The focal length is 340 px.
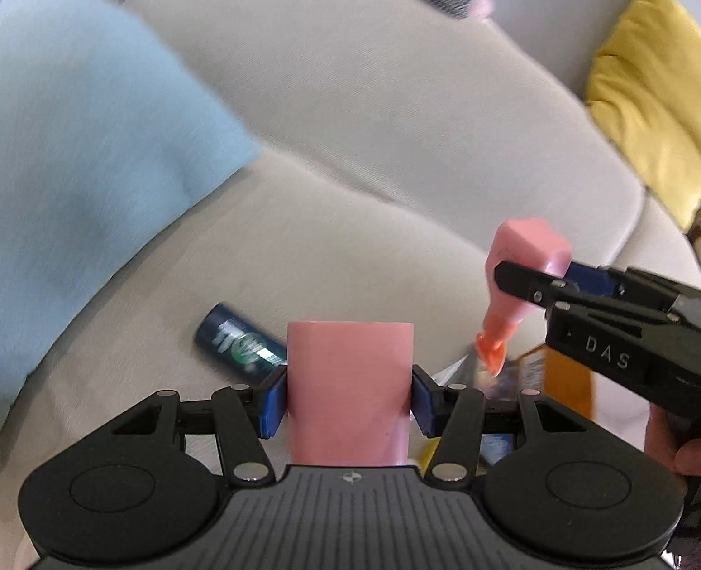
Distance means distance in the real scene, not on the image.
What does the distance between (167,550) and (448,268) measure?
0.365m

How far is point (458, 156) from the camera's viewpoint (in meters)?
0.343

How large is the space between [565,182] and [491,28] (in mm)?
212

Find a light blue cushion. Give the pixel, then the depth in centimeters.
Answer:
[87, 171], 16.0 centimeters

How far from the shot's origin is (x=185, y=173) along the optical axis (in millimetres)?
243

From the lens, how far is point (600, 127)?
0.312 m

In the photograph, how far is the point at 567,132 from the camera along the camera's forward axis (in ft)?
1.019

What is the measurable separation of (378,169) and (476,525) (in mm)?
364

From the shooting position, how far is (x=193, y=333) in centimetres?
20.7

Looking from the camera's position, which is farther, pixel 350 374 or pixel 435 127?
pixel 435 127

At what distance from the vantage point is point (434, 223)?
0.405m

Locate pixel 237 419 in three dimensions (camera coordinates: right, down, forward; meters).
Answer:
(-0.030, 0.035, 0.079)

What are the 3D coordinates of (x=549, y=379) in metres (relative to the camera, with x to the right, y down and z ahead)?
(0.189, 0.088, 0.267)

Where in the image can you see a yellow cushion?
(657, 108)

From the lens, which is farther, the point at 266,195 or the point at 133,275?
the point at 266,195

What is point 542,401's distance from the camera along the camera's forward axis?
81mm

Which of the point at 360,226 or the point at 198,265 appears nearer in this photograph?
the point at 198,265

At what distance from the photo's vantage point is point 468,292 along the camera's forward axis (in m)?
0.360

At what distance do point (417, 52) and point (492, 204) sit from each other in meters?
0.202
